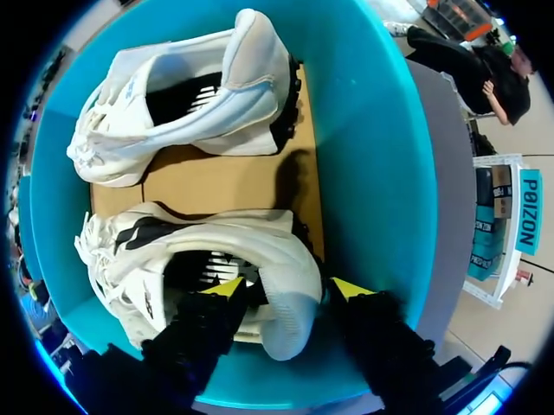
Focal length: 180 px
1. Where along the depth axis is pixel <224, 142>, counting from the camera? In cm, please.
approx. 13.7 centimeters
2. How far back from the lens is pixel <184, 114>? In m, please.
approx. 0.123 meters
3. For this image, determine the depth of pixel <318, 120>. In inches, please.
approx. 6.0 inches
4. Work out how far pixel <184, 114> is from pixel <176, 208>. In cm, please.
approx. 10.1 centimeters
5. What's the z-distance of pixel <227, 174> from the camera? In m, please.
approx. 0.173 meters
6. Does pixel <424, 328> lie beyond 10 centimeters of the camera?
yes
